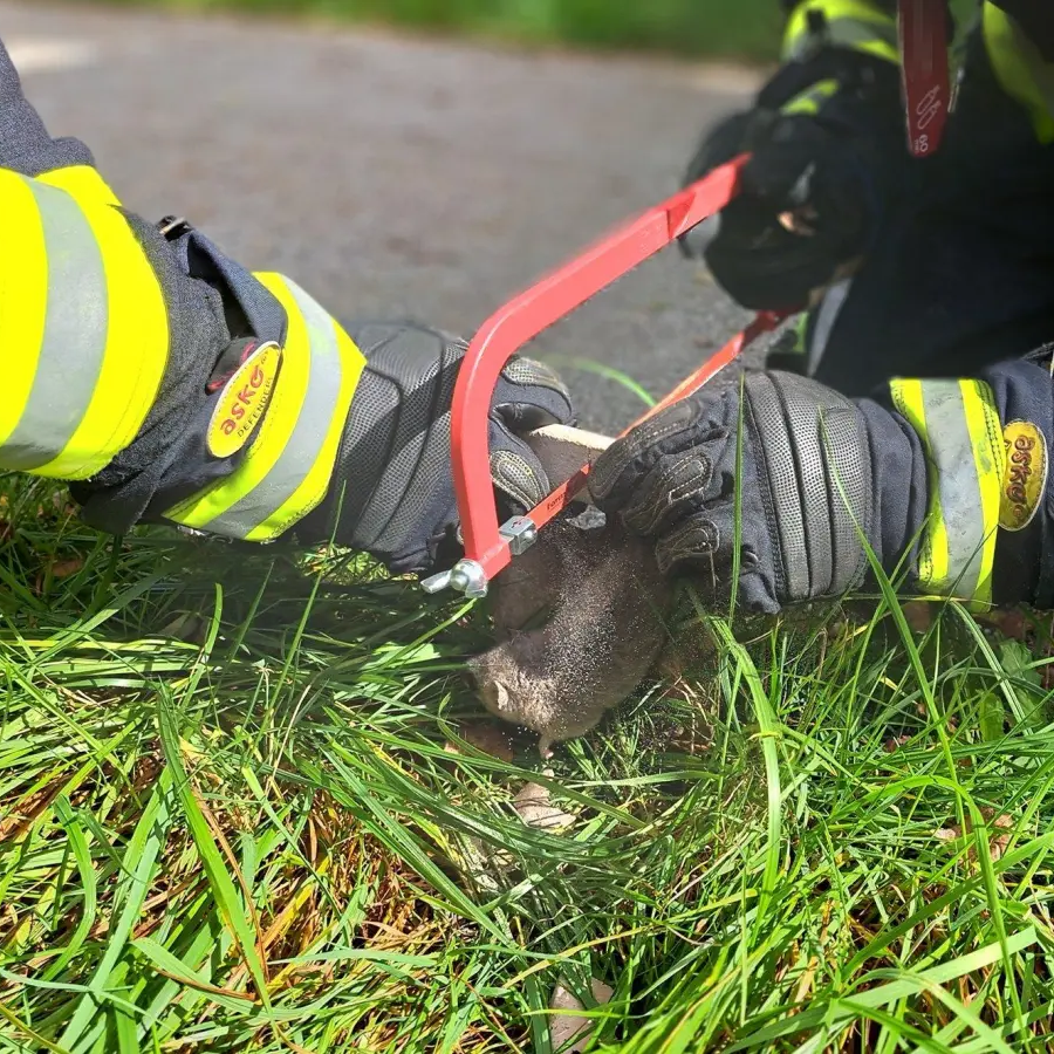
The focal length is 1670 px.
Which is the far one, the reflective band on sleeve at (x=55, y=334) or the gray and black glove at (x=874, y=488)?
gray and black glove
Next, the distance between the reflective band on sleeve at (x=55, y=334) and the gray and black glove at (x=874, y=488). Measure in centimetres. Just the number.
35
